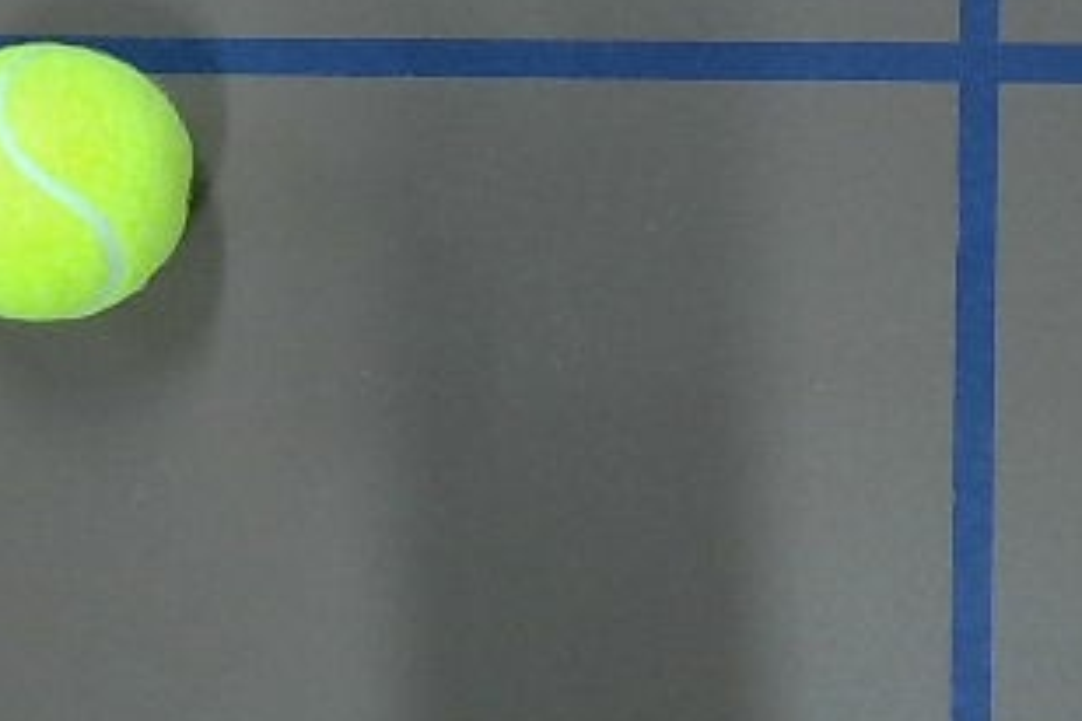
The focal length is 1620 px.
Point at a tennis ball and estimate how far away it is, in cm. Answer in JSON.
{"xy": [43, 173], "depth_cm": 36.9}
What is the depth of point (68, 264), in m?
0.375
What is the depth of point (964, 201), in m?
0.410
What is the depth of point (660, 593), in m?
0.410
